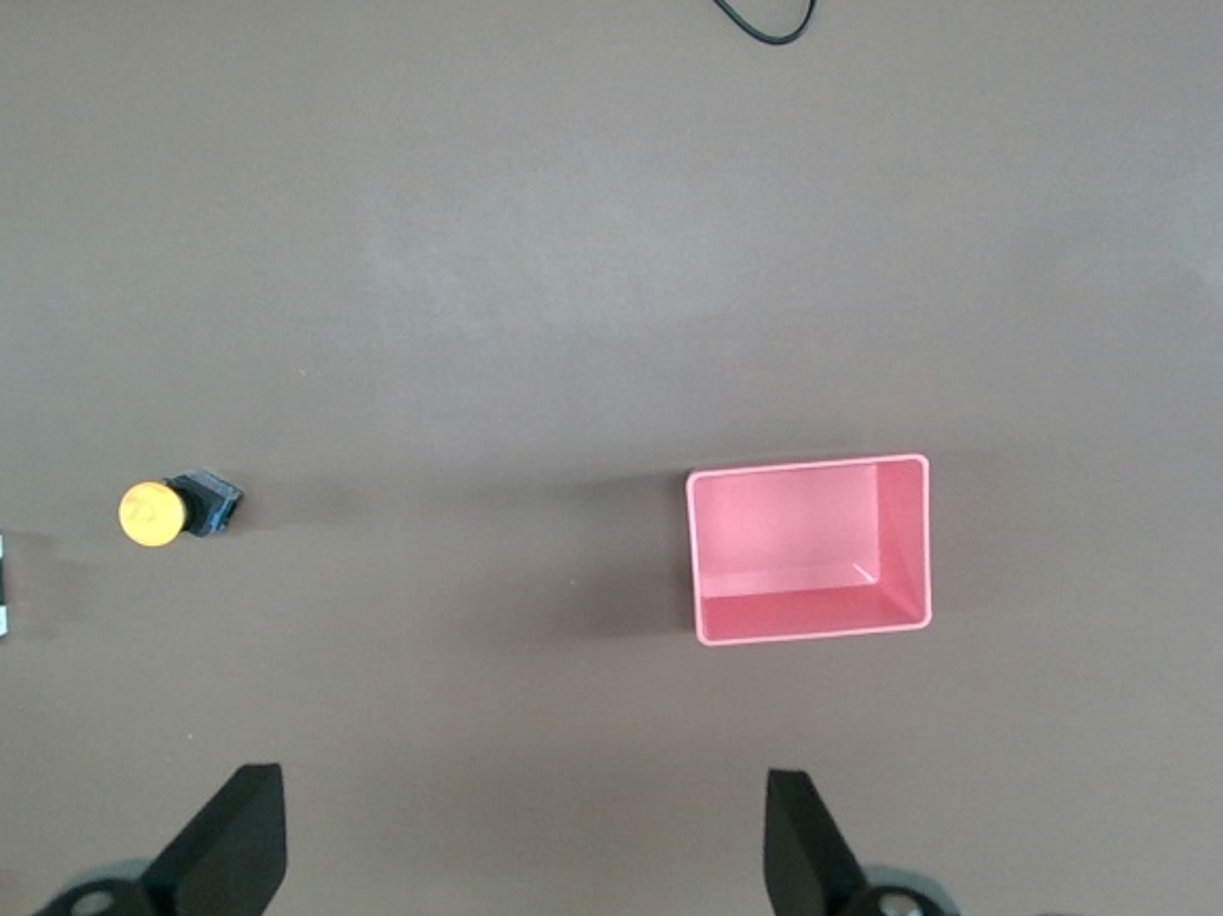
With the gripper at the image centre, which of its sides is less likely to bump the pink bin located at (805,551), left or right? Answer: Left
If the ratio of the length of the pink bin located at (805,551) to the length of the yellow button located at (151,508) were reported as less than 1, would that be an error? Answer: Yes
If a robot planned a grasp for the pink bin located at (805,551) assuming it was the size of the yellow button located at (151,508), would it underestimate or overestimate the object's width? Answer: Underestimate
